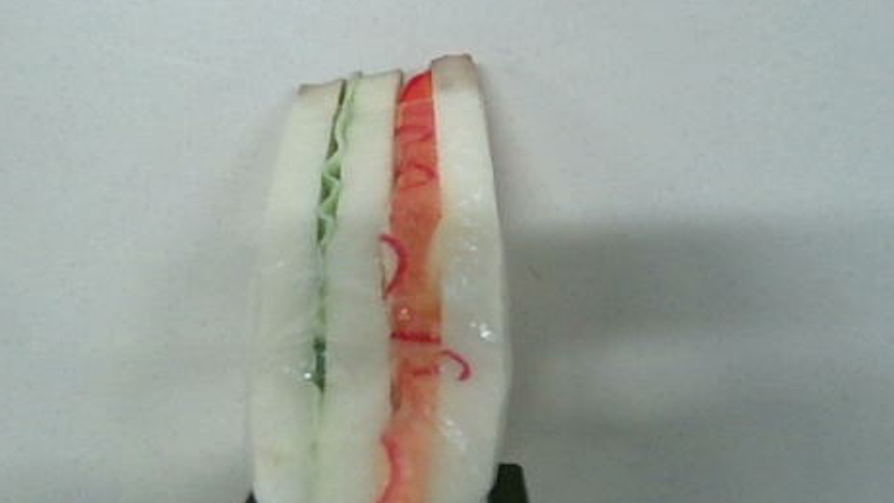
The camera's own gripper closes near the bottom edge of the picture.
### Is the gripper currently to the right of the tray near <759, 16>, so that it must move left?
no

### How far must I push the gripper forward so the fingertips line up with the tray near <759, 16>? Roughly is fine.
5 cm

